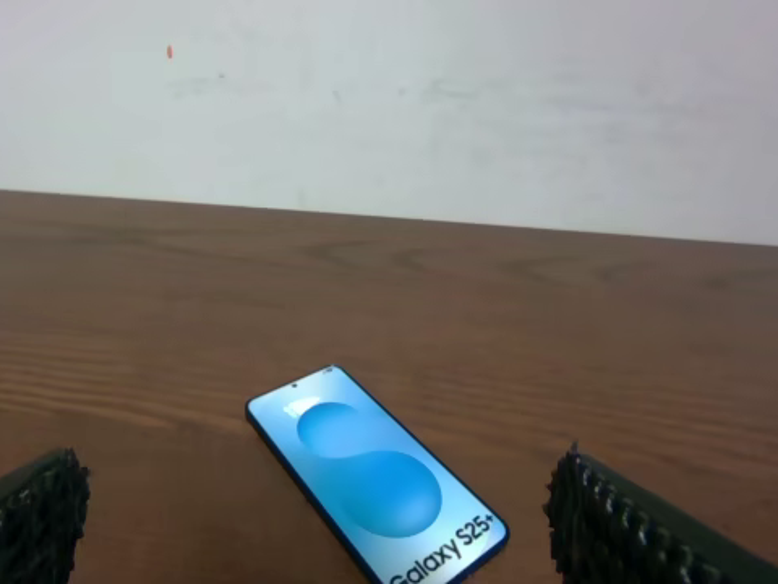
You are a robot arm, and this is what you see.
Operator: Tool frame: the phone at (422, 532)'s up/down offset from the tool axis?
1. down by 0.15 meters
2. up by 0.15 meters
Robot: 1.
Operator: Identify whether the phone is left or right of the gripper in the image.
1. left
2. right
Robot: 2.
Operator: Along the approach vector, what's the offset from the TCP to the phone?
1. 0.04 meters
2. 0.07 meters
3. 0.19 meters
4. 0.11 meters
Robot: 4.
